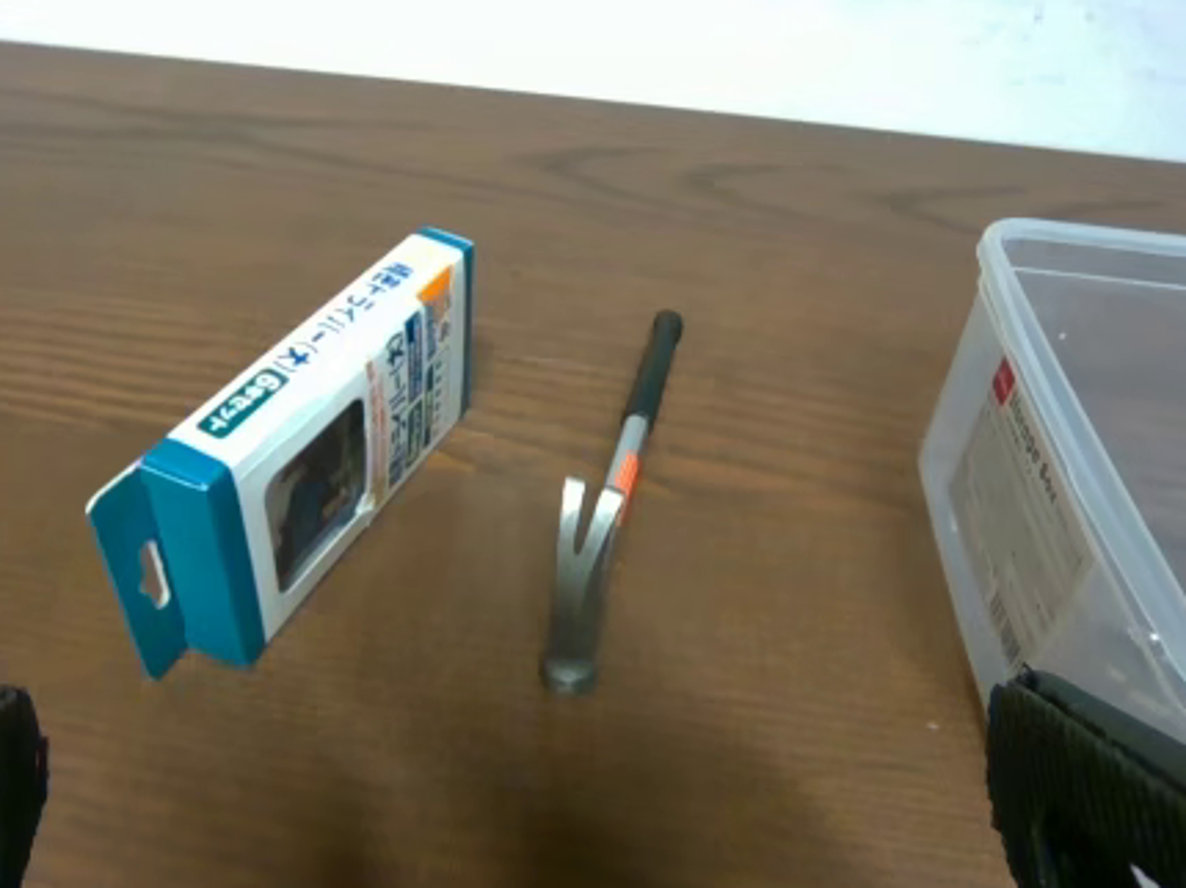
- distance from camera to the box seen at (227,519) (centimeters)? Number only.
= 22.4
- The box seen at (227,519) — how long is it (centimeters)? Number only.
= 14.5
